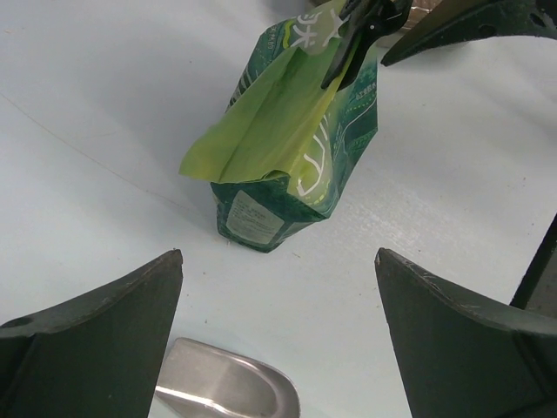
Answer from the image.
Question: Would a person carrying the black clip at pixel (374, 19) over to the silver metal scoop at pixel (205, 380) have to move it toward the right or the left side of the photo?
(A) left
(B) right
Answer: (A)

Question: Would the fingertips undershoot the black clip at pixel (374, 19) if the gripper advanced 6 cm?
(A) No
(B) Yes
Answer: (B)

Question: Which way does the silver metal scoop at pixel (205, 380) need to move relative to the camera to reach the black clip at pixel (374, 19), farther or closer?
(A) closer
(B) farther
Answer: (A)

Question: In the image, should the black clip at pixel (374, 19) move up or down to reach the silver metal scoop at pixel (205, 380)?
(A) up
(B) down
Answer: (B)

